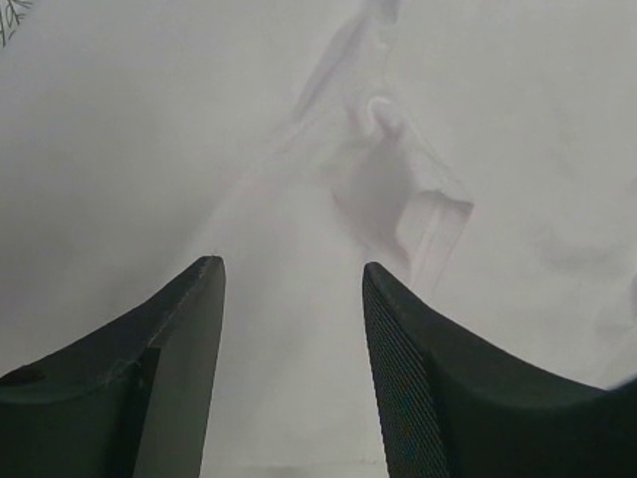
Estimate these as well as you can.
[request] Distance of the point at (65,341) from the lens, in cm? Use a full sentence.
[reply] The point at (65,341) has a depth from the camera of 20.5 centimeters.
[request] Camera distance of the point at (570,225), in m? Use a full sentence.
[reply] The estimated depth of the point at (570,225) from the camera is 0.289 meters.
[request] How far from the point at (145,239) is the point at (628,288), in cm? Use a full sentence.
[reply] The point at (628,288) and the point at (145,239) sit about 26.0 centimeters from each other.
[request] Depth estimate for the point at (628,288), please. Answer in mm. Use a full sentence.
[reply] The estimated depth of the point at (628,288) from the camera is 320 millimeters.
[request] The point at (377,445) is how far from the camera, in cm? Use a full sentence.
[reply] Measured from the camera, the point at (377,445) is 27.9 centimeters away.
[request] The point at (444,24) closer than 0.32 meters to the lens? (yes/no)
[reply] Yes
